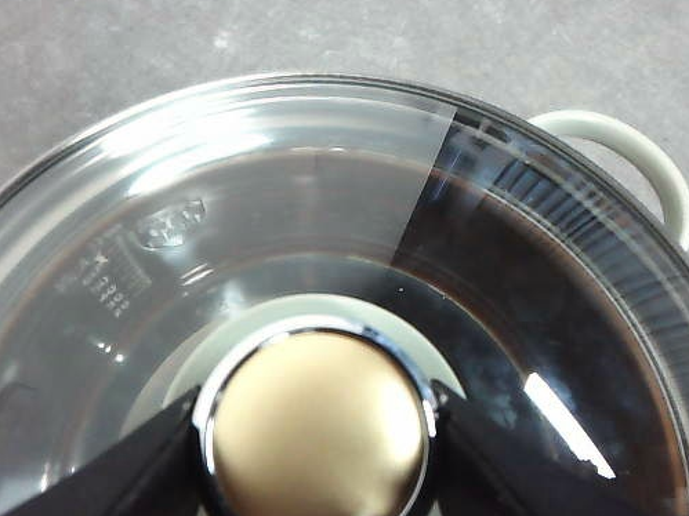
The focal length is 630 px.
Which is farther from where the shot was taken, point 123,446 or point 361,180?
point 361,180

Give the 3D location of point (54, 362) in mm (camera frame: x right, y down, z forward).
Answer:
(-93, 34, 198)

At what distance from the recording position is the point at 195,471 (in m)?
0.121

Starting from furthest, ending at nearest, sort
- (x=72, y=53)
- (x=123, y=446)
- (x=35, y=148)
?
(x=72, y=53)
(x=35, y=148)
(x=123, y=446)

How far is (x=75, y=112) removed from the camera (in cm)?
35.9

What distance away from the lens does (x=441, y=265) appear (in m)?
0.224

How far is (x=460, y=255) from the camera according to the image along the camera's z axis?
221mm

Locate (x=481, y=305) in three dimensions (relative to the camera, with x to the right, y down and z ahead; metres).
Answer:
(0.048, 0.017, 0.222)

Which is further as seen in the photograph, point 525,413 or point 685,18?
point 685,18

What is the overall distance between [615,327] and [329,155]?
10.6 centimetres

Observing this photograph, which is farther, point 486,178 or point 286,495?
point 486,178

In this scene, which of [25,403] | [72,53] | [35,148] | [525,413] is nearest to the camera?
[25,403]

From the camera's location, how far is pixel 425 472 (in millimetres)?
121

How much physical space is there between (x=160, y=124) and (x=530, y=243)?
0.126m

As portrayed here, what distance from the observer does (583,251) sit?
0.669 feet

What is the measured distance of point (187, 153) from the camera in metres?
0.204

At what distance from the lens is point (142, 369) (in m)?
0.213

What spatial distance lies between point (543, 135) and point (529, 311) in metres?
0.058

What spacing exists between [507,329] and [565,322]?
1.9cm

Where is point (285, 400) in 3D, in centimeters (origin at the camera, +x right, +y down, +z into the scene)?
(-1.2, 2.8, 12.1)

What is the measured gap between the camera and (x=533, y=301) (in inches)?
8.41

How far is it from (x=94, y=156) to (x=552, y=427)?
6.82 inches

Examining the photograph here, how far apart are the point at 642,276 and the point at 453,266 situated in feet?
0.192
